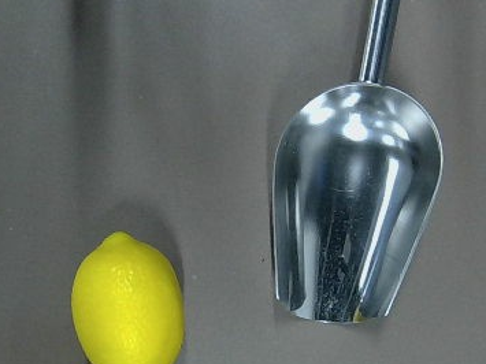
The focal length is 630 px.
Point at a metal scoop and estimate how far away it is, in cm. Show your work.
Location: (359, 156)
Endpoints: (307, 104), (439, 148)
Span in the image = √((439 − 307)² + (148 − 104)²) = 139 px
Real span ≈ 8.1 cm
Distance from the camera = focal length × real span ÷ span in the image = 630 × 8.1 ÷ 139 = 36.7 cm
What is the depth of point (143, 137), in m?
0.40
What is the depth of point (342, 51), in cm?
40.2
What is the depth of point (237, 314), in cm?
40.8
